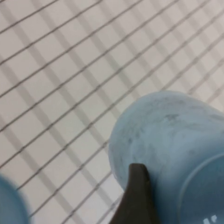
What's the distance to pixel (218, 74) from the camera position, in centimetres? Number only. 61.0
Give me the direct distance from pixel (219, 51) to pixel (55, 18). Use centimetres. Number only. 36.0
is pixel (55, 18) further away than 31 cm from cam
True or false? true
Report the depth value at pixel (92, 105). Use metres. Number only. 0.479
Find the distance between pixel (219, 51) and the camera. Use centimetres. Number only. 62.6
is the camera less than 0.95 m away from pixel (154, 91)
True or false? true
